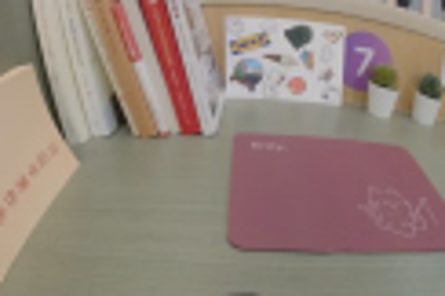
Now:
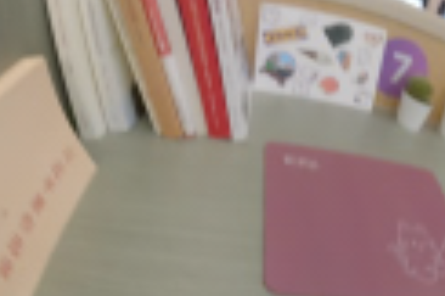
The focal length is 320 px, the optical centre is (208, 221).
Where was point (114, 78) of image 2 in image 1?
[95, 87]
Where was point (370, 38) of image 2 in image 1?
[329, 35]
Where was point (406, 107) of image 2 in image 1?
[374, 96]
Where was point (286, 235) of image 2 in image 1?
[251, 202]
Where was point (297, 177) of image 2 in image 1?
[263, 157]
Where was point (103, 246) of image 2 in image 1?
[80, 221]
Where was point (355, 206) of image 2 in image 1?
[322, 176]
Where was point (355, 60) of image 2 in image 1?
[318, 58]
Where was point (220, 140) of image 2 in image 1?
[192, 136]
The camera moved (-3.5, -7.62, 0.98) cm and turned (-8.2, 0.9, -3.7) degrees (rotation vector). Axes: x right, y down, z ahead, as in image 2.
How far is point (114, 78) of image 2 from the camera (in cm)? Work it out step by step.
In image 1: (95, 87)
Lens distortion: too large to triangulate
Depth by eye: about 35.5 cm
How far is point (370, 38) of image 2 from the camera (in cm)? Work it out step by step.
In image 1: (329, 35)
Lens distortion: too large to triangulate
Depth by eye: about 40.7 cm
